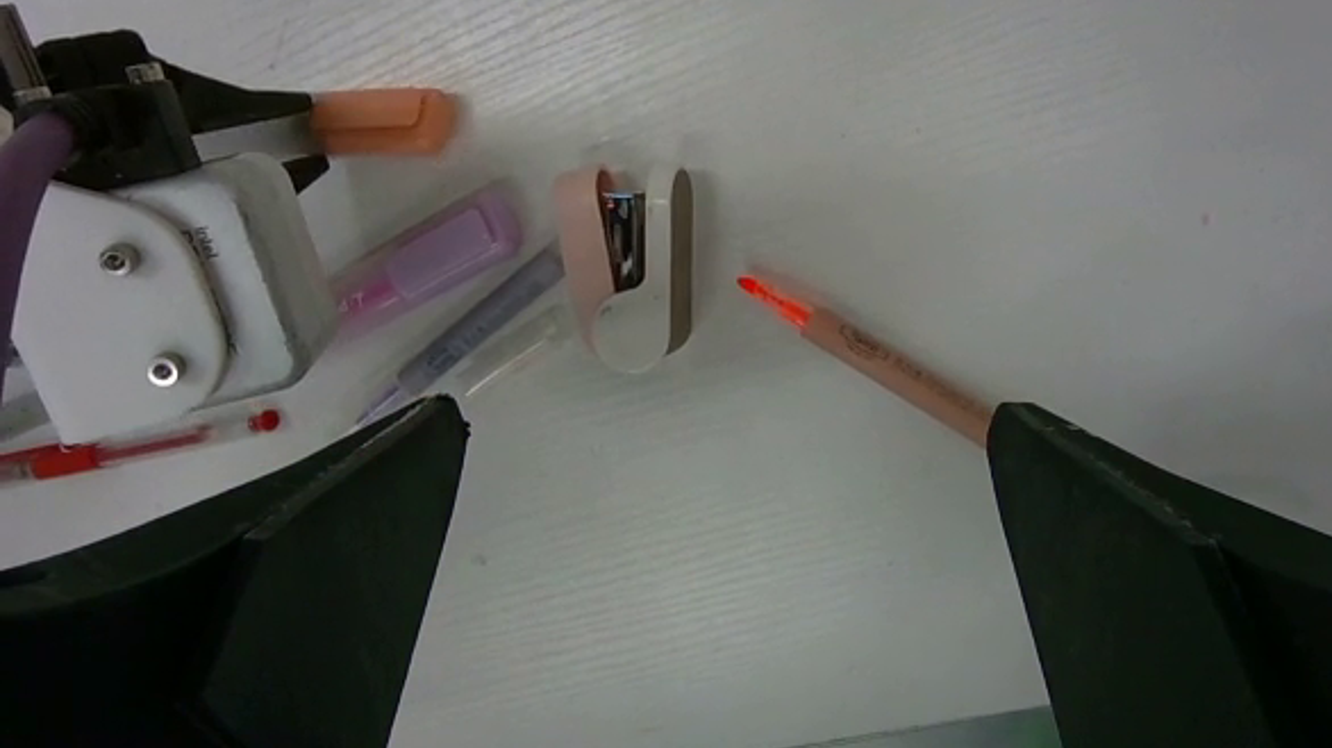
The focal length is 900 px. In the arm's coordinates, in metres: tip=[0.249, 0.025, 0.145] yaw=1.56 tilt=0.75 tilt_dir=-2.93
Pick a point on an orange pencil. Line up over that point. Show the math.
Orange pencil: at (826, 330)
Going straight down, the gripper lands at: (817, 304)
Error right in the picture ≈ 0.003 m
Error up in the picture ≈ -0.008 m
Picture right, in the arm's axes = (cos(yaw), sin(yaw)) = (cos(1.56), sin(1.56)) = (0.011, 1.000)
Picture up, in the arm's axes = (-sin(yaw), cos(yaw)) = (-1.000, 0.011)
Move = error right · picture right + error up · picture up = 0.003 · (0.011, 1.000) + (-0.008) · (-1.000, 0.011) = (0.008, 0.003) m
New position = tip + move = (0.249, 0.025) + (0.008, 0.003) = (0.257, 0.028) m
Length of the move = √(0.008² + 0.003²) = 0.009 m
Lined up to begin with (within 0.02 m)? 0.009 < 0.02, so yes
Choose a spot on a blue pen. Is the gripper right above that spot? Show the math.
Blue pen: at (542, 269)
Going straight down, the gripper lands at: (817, 304)
Error right in the picture ≈ -0.091 m
Error up in the picture ≈ 0.011 m
Picture right, in the arm's axes = (cos(yaw), sin(yaw)) = (cos(1.56), sin(1.56)) = (0.011, 1.000)
Picture up, in the arm's axes = (-sin(yaw), cos(yaw)) = (-1.000, 0.011)
Move = error right · picture right + error up · picture up = -0.091 · (0.011, 1.000) + 0.011 · (-1.000, 0.011) = (-0.012, -0.091) m
New position = tip + move = (0.249, 0.025) + (-0.012, -0.091) = (0.237, -0.066) m
Length of the move = √((-0.012)² + (-0.091)²) = 0.092 m
Lined up (within 0.02 m)? 0.092 ≥ 0.02, so no
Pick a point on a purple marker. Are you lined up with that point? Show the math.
Purple marker: at (471, 235)
Going straight down, the gripper lands at: (817, 304)
Error right in the picture ≈ -0.112 m
Error up in the picture ≈ 0.023 m
Picture right, in the arm's axes = (cos(yaw), sin(yaw)) = (cos(1.56), sin(1.56)) = (0.011, 1.000)
Picture up, in the arm's axes = (-sin(yaw), cos(yaw)) = (-1.000, 0.011)
Move = error right · picture right + error up · picture up = -0.112 · (0.011, 1.000) + 0.023 · (-1.000, 0.011) = (-0.024, -0.112) m
New position = tip + move = (0.249, 0.025) + (-0.024, -0.112) = (0.225, -0.087) m
Length of the move = √((-0.024)² + (-0.112)²) = 0.115 m
Lined up (within 0.02 m)? 0.115 ≥ 0.02, so no
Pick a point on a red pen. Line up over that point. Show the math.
Red pen: at (48, 462)
Going straight down, the gripper lands at: (817, 304)
Error right in the picture ≈ -0.308 m
Error up in the picture ≈ -0.069 m
Picture right, in the arm's axes = (cos(yaw), sin(yaw)) = (cos(1.56), sin(1.56)) = (0.011, 1.000)
Picture up, in the arm's axes = (-sin(yaw), cos(yaw)) = (-1.000, 0.011)
Move = error right · picture right + error up · picture up = -0.308 · (0.011, 1.000) + (-0.069) · (-1.000, 0.011) = (0.066, -0.309) m
New position = tip + move = (0.249, 0.025) + (0.066, -0.309) = (0.315, -0.284) m
Length of the move = √(0.066² + (-0.309)²) = 0.316 m
Lined up to begin with (within 0.02 m)? 0.316 ≥ 0.02, so no
